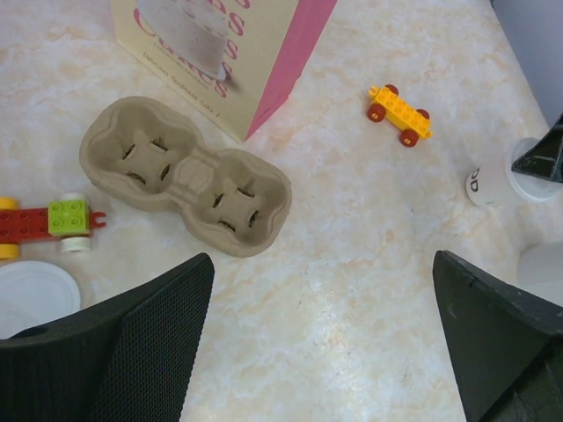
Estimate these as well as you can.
Which of the cardboard cup carrier and the loose lid is the more distant one from the gripper's fingertips?
=> loose lid
Relative to the gripper, is the red brick car on the left side? Answer yes or no.
=> Yes
On the screen, which way vertically is the red brick car from the loose lid? Up or down?
=> up
